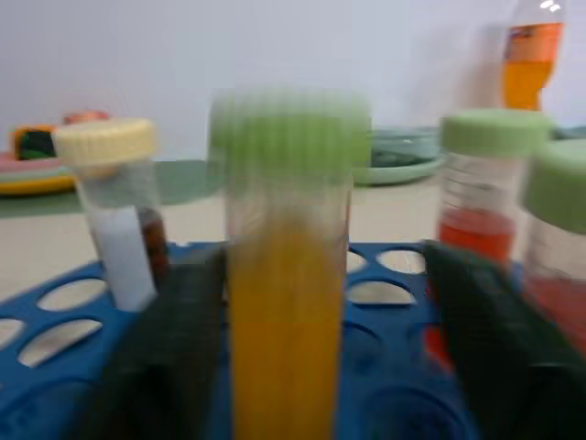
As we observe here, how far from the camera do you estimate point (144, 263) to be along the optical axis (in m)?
0.152

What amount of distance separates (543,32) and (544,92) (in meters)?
0.132

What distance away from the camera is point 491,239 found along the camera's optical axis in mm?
133

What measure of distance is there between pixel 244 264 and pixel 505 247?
0.105 meters

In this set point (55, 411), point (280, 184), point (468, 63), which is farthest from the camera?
point (468, 63)

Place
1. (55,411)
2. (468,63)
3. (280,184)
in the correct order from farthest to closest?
(468,63) > (55,411) > (280,184)

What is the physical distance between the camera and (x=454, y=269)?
83 mm

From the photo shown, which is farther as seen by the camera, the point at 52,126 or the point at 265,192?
the point at 52,126

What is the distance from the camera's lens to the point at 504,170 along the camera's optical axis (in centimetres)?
12.1

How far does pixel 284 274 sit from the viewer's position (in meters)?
0.082

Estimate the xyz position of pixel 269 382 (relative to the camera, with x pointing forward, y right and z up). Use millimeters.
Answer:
(87, -6, -39)

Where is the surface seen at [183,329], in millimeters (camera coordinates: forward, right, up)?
(65, -20, -19)

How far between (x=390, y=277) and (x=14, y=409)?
14.3 centimetres

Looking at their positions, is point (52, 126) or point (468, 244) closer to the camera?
point (468, 244)

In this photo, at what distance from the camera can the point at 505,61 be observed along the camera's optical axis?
48.9 centimetres

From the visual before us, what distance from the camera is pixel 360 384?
0.107m

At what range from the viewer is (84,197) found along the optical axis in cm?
14.3

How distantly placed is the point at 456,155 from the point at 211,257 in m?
0.090

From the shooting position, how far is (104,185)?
0.140 metres

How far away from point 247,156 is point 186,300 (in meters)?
0.033

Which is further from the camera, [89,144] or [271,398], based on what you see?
[89,144]

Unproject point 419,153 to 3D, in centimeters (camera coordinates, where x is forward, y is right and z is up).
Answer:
(43.6, 15.2, 8.2)

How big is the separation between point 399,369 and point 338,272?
0.047 m
